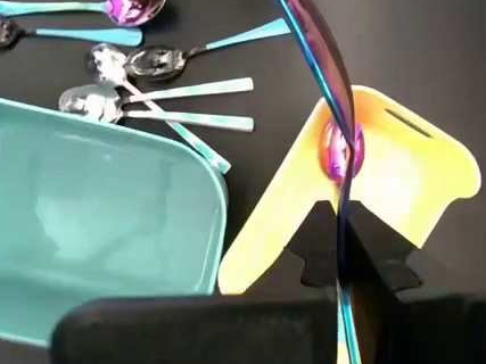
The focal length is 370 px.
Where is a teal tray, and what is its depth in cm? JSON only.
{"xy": [81, 203], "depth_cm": 35.2}
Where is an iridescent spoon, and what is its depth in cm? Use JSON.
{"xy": [132, 6], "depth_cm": 33.1}
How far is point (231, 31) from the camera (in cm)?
35.6
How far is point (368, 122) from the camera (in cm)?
34.0
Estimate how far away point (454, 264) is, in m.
0.367
